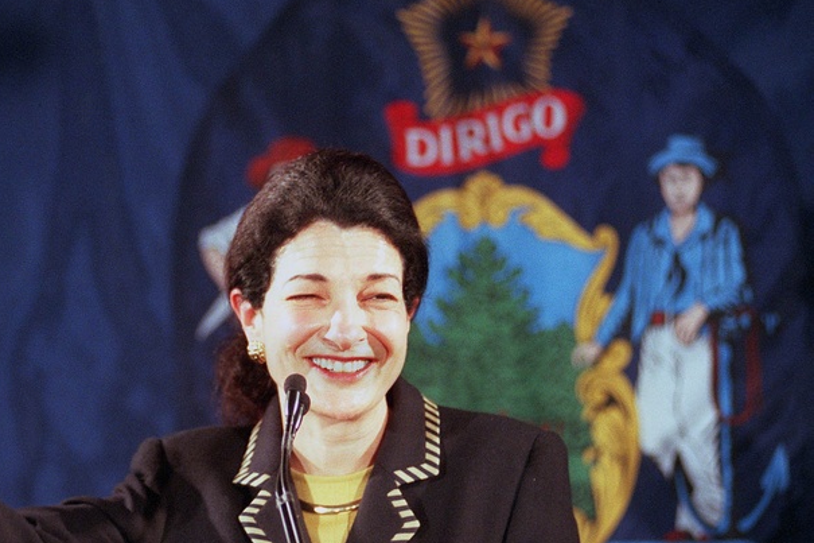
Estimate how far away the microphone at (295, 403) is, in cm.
414.1
